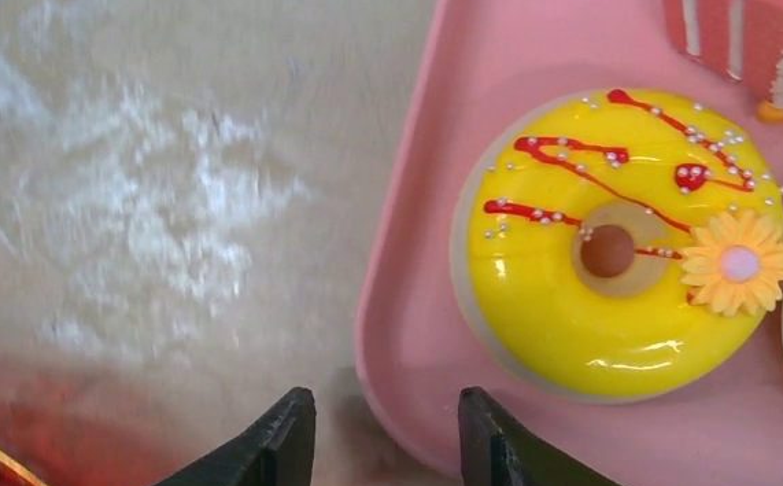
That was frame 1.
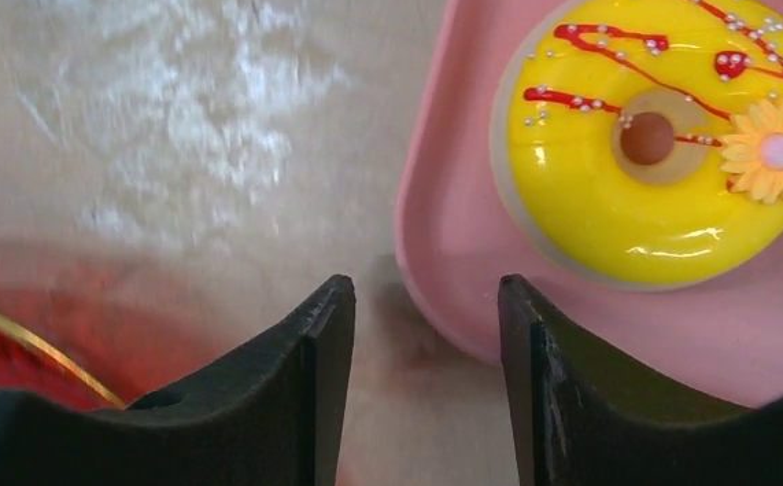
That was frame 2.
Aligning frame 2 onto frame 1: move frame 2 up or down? down
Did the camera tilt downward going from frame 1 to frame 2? yes
